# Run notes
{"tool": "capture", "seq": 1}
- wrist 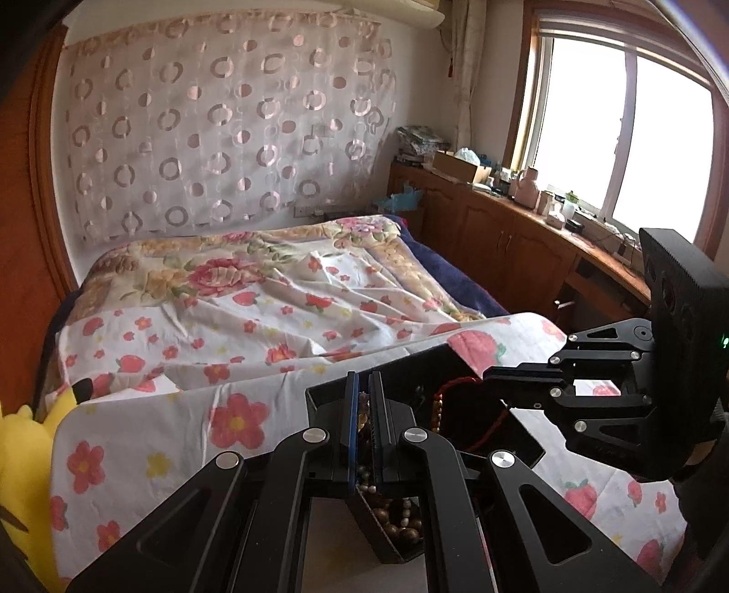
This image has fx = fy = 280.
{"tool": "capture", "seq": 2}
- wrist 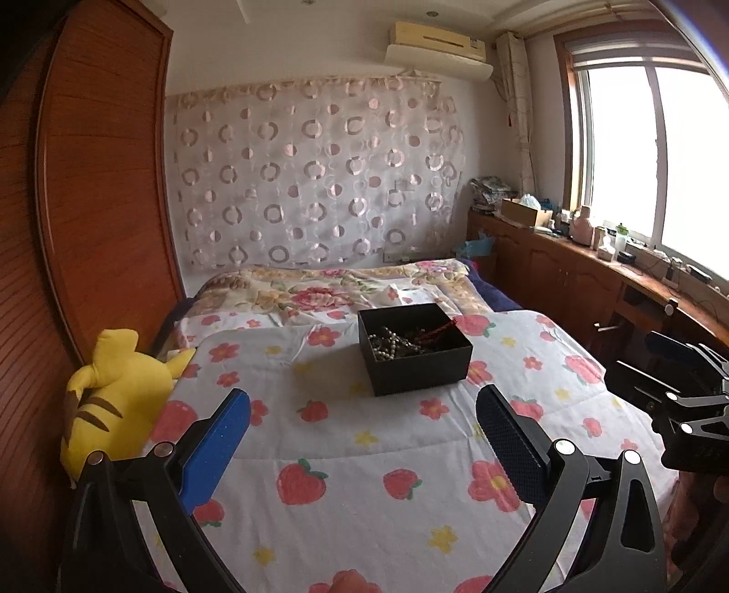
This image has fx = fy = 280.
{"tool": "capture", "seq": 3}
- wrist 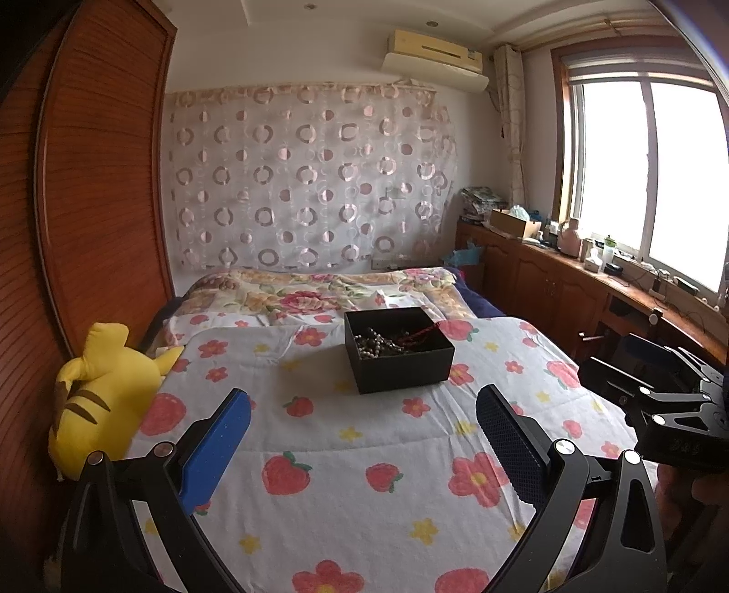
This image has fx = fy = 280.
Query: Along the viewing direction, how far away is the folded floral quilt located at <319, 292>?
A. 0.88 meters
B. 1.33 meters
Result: B
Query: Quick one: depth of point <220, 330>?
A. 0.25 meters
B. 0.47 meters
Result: B
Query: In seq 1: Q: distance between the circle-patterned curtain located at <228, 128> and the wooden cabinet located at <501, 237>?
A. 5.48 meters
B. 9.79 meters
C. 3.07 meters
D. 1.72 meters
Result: D
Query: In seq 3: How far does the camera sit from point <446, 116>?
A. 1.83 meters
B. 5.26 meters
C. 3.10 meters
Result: A
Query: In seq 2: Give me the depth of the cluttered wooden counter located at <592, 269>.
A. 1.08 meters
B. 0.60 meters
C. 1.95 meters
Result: A
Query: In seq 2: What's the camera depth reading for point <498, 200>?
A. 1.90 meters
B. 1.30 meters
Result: A
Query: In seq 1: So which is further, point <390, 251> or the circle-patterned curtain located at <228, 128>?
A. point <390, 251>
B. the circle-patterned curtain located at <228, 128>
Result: B
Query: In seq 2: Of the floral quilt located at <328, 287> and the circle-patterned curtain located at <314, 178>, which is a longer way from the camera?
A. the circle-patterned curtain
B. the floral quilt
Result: A
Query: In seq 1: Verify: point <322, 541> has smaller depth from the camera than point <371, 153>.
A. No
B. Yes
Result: B
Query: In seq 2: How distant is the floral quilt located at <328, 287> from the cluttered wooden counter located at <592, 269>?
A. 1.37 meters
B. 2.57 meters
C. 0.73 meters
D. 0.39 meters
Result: A
